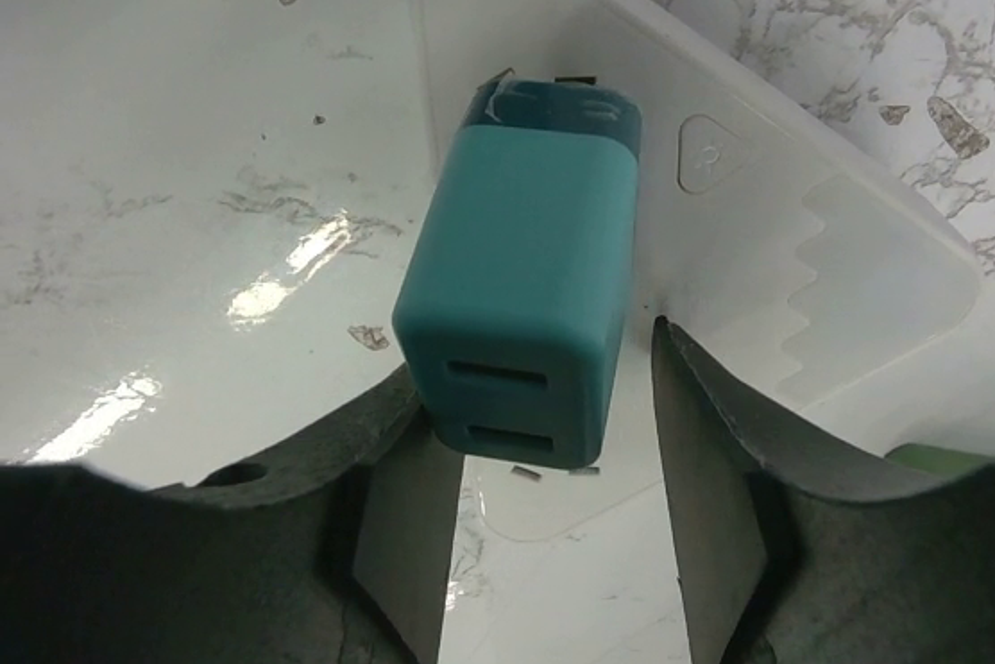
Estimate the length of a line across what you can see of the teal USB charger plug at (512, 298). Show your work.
Physical size ≈ 5.8 cm
Edges: (483, 456), (553, 83)
Size in the image = √((553 - 483)² + (456 - 83)²) = 380 px
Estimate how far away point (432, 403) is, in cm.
9.9
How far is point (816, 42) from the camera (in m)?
0.171
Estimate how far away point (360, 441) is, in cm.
8.6
